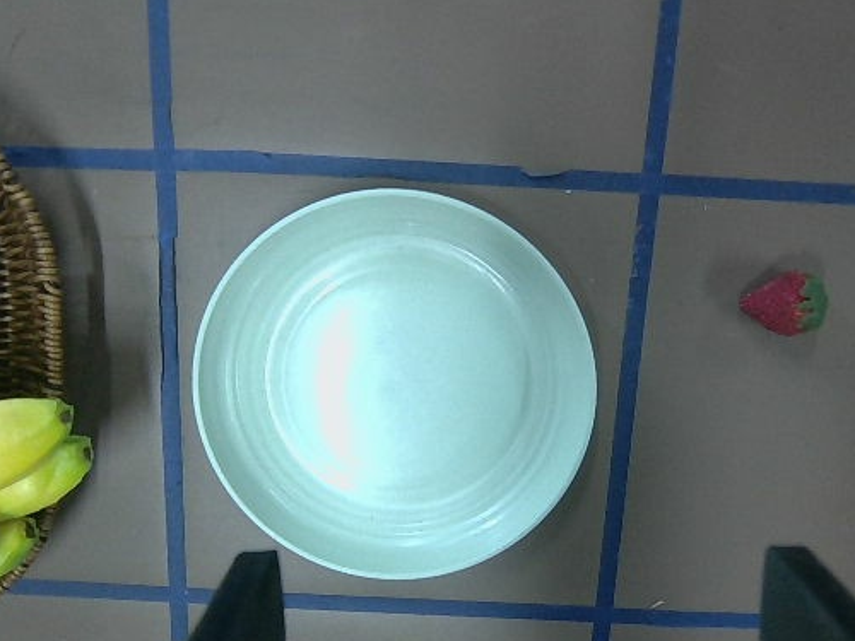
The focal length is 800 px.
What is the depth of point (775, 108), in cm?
38.5
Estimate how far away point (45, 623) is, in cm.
45.3
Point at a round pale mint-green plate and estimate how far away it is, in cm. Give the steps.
Position in the image: (394, 375)
Endpoints: (194, 384), (595, 384)
Size in the image = 595 − 194 = 401 px
Actual size ≈ 19.8 cm
Depth = focal length × actual size / size in the image = 800 × 19.8 / 401 = 39.5 cm
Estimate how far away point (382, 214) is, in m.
0.38
